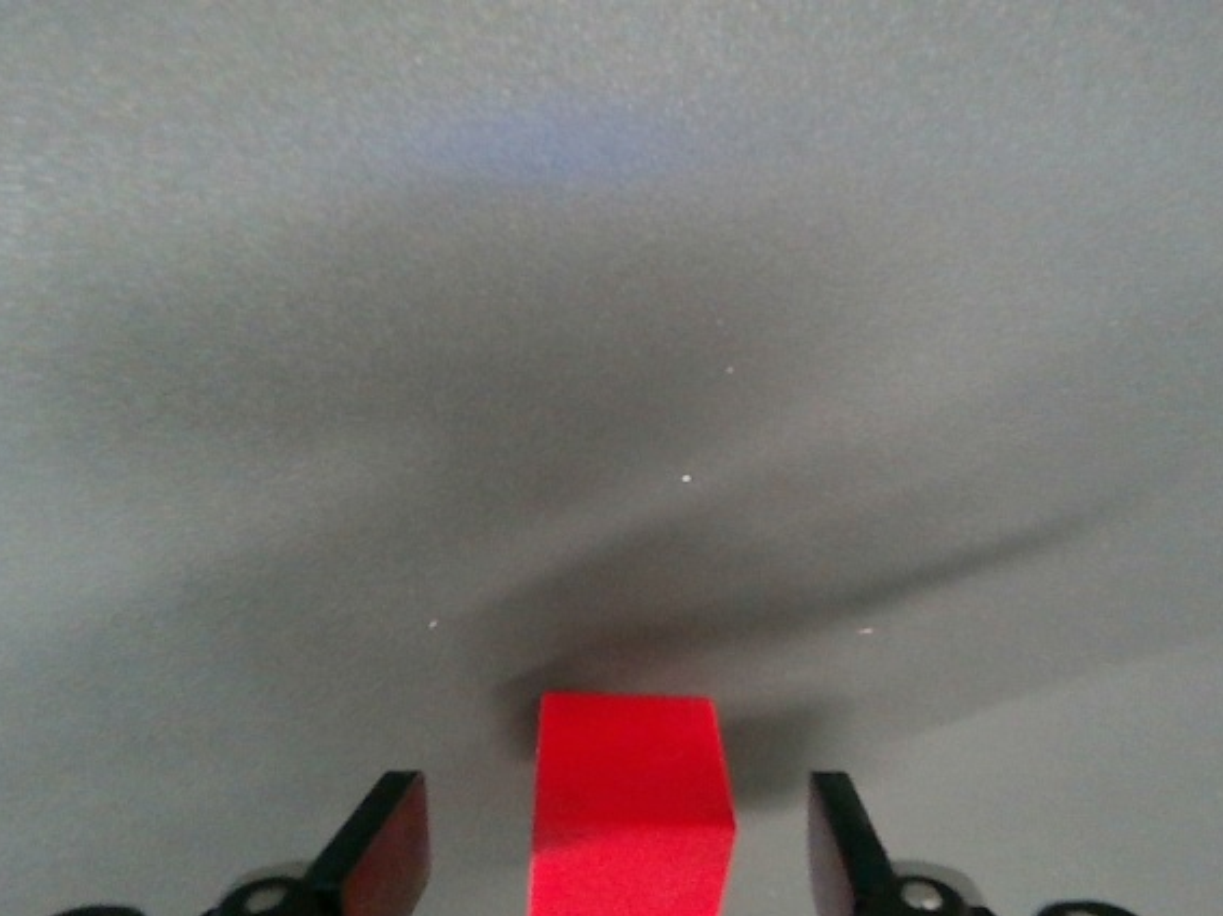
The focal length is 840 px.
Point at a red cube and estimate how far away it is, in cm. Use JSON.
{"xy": [627, 847], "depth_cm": 13.7}
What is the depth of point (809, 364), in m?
0.138
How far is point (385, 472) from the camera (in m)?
0.140
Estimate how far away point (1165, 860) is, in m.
0.204
